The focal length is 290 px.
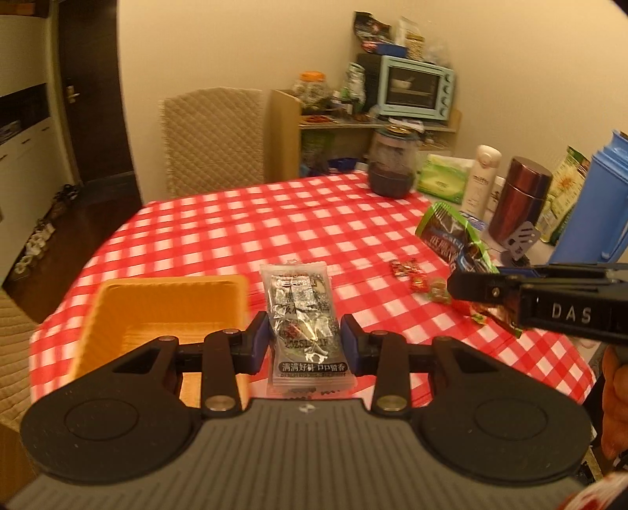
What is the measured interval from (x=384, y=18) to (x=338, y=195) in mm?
1295

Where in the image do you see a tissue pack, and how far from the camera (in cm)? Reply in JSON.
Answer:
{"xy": [444, 182], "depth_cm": 71.5}

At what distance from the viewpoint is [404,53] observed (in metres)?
1.075

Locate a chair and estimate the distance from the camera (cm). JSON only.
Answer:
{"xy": [212, 141], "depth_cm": 114.2}

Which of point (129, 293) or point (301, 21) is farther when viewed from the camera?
point (301, 21)

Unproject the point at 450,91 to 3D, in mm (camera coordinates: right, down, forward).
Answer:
(758, -817, 1237)

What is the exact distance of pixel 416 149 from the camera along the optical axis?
0.643 metres

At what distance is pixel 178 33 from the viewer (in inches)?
38.65

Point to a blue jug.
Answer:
[593, 212]

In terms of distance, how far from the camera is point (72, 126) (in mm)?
2125

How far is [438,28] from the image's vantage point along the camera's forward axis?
110.6cm

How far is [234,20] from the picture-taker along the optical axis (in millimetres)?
1033

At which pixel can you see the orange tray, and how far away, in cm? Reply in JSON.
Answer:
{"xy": [157, 298], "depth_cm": 35.8}

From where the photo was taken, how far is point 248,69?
1.201m

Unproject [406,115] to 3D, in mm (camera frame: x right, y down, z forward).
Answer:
(490, -646, 1274)

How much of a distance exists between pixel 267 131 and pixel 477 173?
1.106 meters

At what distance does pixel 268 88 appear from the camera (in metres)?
1.285

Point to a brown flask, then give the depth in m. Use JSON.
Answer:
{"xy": [520, 200], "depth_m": 0.503}

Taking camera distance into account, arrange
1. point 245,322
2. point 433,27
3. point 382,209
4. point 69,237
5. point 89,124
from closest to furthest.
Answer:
point 245,322 → point 382,209 → point 433,27 → point 69,237 → point 89,124

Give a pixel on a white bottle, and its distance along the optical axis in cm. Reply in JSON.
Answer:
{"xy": [481, 180], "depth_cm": 58.6}

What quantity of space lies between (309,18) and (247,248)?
1295 mm

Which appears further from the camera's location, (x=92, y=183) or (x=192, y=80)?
(x=92, y=183)

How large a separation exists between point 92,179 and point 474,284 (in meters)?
3.517
